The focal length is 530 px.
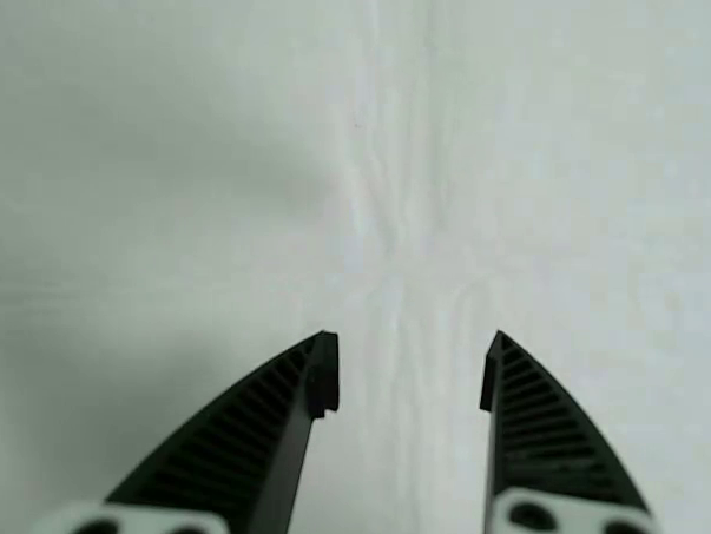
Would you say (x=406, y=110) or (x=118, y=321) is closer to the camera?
(x=406, y=110)

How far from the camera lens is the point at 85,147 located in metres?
0.177

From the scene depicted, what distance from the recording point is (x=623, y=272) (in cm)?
18.3

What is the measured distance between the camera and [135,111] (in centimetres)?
17.3

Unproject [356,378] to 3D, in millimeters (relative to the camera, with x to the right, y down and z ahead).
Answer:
(0, 42, 200)

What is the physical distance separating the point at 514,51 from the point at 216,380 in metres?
0.154

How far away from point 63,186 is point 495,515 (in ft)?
0.560

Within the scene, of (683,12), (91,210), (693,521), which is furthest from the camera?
(693,521)

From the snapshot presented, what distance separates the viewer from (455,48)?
163 millimetres

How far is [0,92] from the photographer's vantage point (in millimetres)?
172

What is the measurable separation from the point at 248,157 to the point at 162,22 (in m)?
0.046

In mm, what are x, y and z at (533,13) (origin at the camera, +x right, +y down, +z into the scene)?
(53, -75, 159)

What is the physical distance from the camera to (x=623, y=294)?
18.5 cm

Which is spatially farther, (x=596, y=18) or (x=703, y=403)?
(x=703, y=403)

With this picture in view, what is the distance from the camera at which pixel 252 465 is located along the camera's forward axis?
3.51 inches

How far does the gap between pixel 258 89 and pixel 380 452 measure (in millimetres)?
141

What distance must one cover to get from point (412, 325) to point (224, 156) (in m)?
0.087

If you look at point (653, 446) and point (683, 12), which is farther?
point (653, 446)

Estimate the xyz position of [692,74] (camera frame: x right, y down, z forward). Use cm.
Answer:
(10.3, -5.9, 16.3)

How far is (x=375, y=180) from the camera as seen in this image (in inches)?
6.96

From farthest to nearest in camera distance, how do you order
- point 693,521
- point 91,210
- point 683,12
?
point 693,521, point 91,210, point 683,12

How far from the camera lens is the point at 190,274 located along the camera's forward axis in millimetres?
190

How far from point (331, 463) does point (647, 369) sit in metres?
0.125
